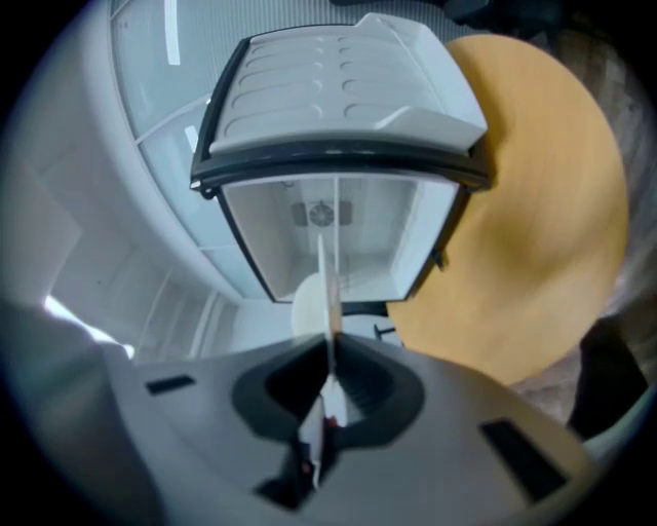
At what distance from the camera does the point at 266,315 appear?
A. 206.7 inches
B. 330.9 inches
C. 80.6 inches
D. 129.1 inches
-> C
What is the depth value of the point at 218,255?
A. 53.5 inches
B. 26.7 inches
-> A
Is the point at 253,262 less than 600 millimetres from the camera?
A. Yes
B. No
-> A
